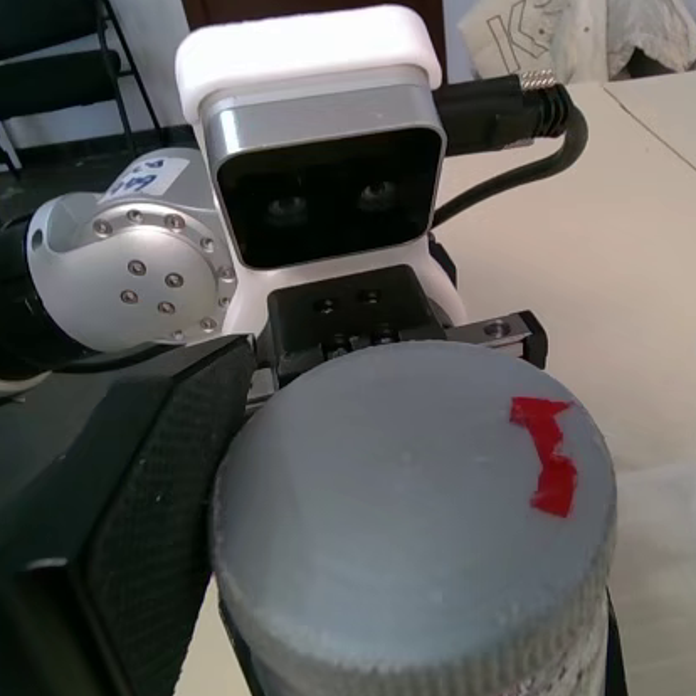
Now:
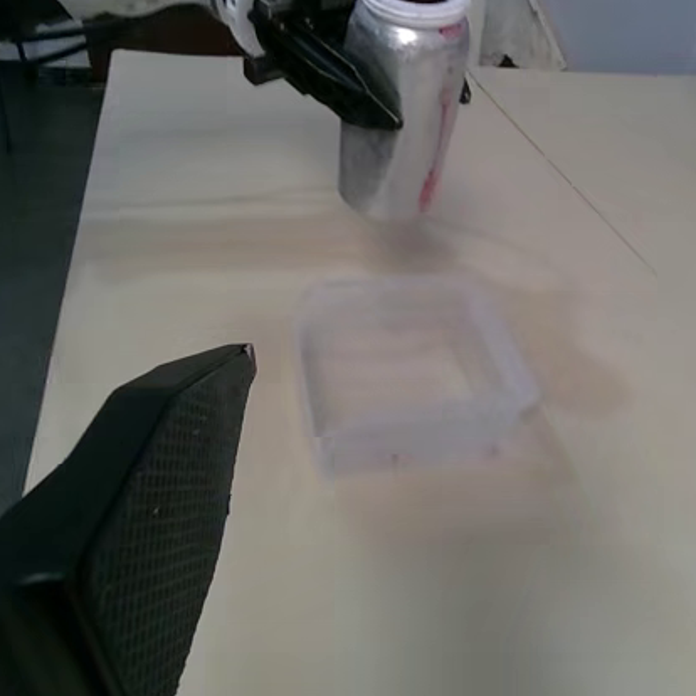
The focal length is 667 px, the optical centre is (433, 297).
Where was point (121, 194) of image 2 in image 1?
hidden
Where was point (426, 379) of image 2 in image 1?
[648, 622]
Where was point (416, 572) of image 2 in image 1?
out of view
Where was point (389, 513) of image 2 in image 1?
out of view
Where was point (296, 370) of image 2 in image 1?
hidden
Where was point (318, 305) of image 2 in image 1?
hidden
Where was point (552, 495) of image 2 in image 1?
out of view
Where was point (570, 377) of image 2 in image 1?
out of view
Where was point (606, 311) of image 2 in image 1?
out of view
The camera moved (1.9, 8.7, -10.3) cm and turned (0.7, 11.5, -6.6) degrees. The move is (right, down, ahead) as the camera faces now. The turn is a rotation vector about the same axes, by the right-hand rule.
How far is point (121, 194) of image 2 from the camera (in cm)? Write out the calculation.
In image 1: hidden, so can't triangulate
Depth by eye ≈ 46.2 cm
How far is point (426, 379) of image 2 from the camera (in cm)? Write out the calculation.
In image 1: (648, 622)
Lens distortion: small
Corrected for the turn = (648, 622) rotated by (-0.7, -11.5, 6.6) degrees = (471, 634)
Shift in y = 634 − 379 = 255 px
Pixels from centre = 634 − 297 = 337 px
Depth = (focal length × move down − pixels from centre × move ahead) ÷ shift = (667 × 8.7 − 337 × (-10.3)) ÷ 255 = (5802.9 − (-3471.1)) ÷ 255 = 9274 ÷ 255 = 36.4 cm
